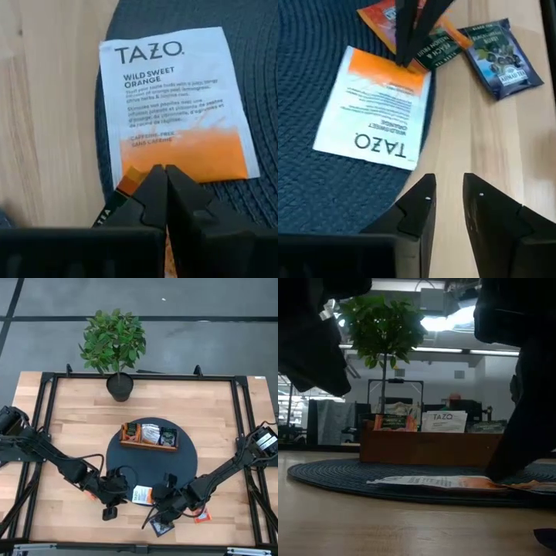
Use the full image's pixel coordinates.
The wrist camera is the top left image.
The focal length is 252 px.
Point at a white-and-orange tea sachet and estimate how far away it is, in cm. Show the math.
Location: (176, 103)
Endpoints: (106, 117), (241, 101)
Span in pixels = sqrt((241 - 106)^2 + (117 - 101)^2) = 136 px
Physical span ≈ 6.7 cm
Depth = focal length * physical span / span in pixels = 252 * 6.7 / 136 = 12.4 cm
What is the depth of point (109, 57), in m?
0.13
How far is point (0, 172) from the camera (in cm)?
13.0
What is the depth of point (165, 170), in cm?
10.0
